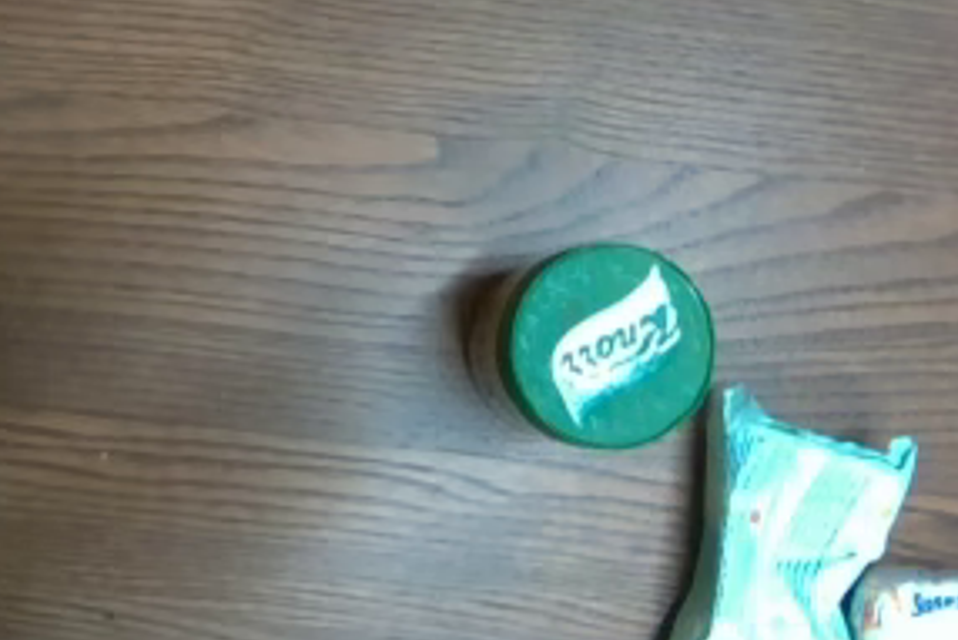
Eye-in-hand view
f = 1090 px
I'm about to grab the green-lidded jar. How wide is it?
(A) 108 millimetres
(B) 68 millimetres
B
What depth would a depth sensor at the camera report for the green-lidded jar?
(A) 151 millimetres
(B) 336 millimetres
(C) 225 millimetres
B
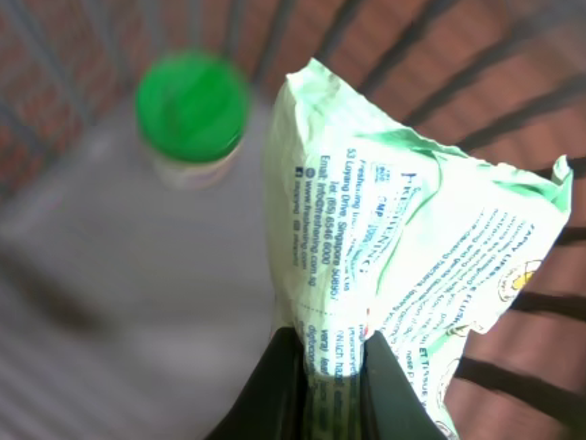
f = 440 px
I'm about to grab the green cap. How wide is it?
(A) 159 millimetres
(B) 38 millimetres
(C) 98 millimetres
(D) 61 millimetres
D
What depth would a depth sensor at the camera report for the green cap?
(A) 125 millimetres
(B) 250 millimetres
B
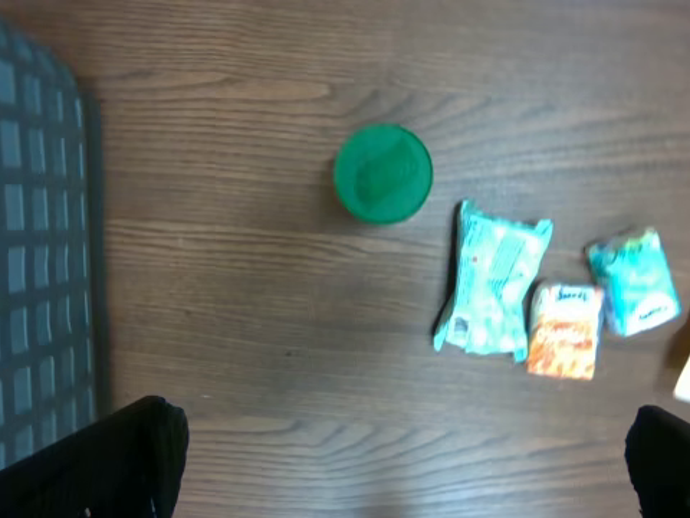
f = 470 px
What depth would a depth sensor at the camera report for the teal pouch @ 503,245?
(A) 360 millimetres
(B) 909 millimetres
(C) 572 millimetres
(D) 227 millimetres
A
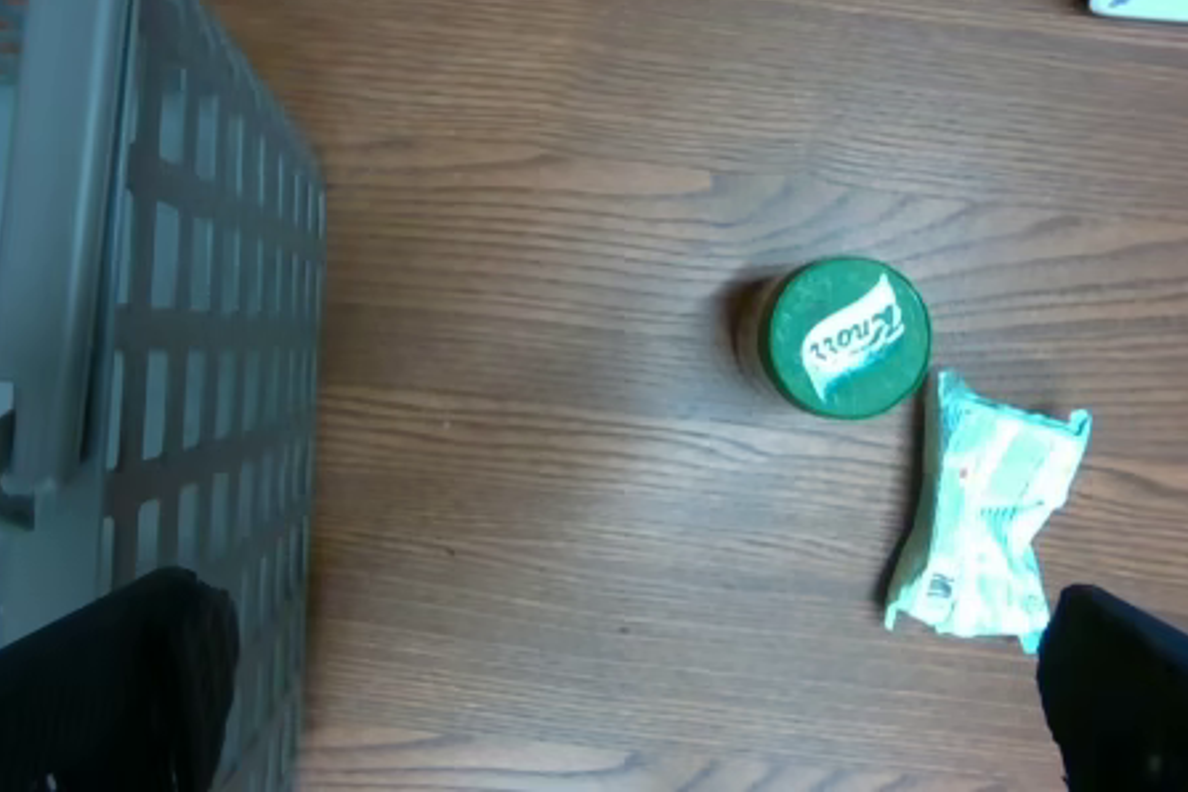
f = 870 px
What depth would a depth sensor at the camera report for the green-lidded jar?
(A) 34 millimetres
(B) 156 millimetres
(C) 335 millimetres
(D) 72 millimetres
C
